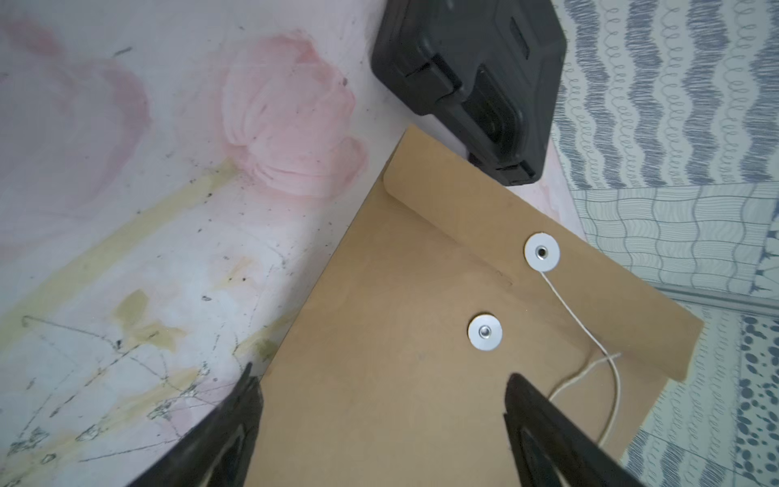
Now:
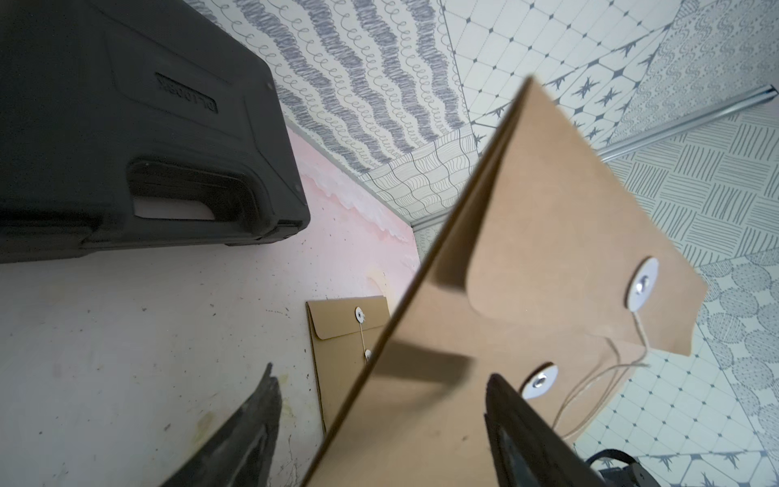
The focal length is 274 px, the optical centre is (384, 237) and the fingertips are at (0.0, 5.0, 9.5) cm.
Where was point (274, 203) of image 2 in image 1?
[526, 146]
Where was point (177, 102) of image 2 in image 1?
[512, 40]
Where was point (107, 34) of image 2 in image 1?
out of view
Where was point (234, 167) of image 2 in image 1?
[518, 103]
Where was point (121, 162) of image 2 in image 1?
[478, 61]
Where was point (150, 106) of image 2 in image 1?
[501, 36]
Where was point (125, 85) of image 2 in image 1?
[497, 17]
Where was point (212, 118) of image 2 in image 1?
[523, 61]
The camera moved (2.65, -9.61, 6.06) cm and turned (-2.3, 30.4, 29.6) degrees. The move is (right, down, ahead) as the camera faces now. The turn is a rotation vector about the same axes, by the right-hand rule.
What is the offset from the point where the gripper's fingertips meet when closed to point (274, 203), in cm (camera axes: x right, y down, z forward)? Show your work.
In image 1: (526, 146)
Lens distortion: small
Without the rotation = (526, 146) rotated by (2.3, -30.4, -29.6) degrees = (316, 122)
Disparity in y = 122 - 203 = -81 px
Pixels from centre = 122 - 237 = -115 px
Depth = (focal length × move down - pixels from centre × move ahead) / disparity = (274 × (-9.61) - (-115) × 6.06) / (-81) = (-2633.14 - (-696.9)) / (-81) = -1936.24 / (-81) = 23.9 cm
Right of the camera ≈ -9.6 cm
Down from the camera ≈ -2.7 cm
Offset = (right, down, depth) - fingertips = (-9.6, -2.7, 23.9) - (0.0, 5.0, 9.5) = (-9.6, -7.7, 14.4) cm
Is that point where the fingertips would close? no
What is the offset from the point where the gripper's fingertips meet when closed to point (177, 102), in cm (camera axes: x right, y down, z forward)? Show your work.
In image 1: (512, 40)
Lens distortion: small, but non-square pixels can throw off triangulation
Estimated depth ≈ 18.9 cm
Right of the camera ≈ -14.3 cm
Down from the camera ≈ -8.7 cm
Offset = (right, down, depth) - fingertips = (-14.3, -8.7, 18.9) - (0.0, 5.0, 9.5) = (-14.3, -13.7, 9.4) cm
Is that point where the fingertips would close? no
